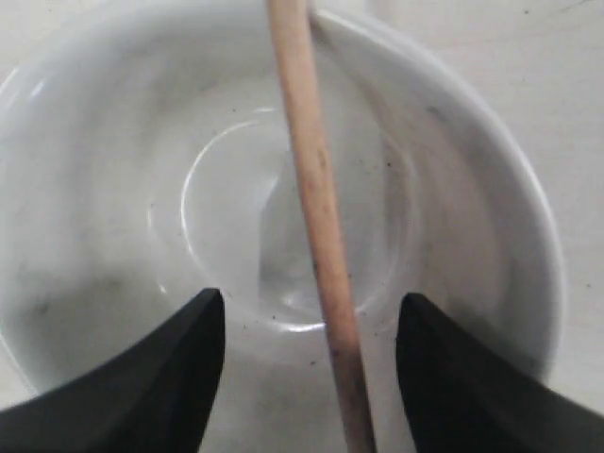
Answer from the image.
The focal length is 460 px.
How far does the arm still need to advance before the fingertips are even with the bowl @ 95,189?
Close to 27 mm.
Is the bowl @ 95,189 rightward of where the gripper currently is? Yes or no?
No
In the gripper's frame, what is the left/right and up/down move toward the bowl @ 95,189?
Move the gripper 60 mm left and 32 mm up.
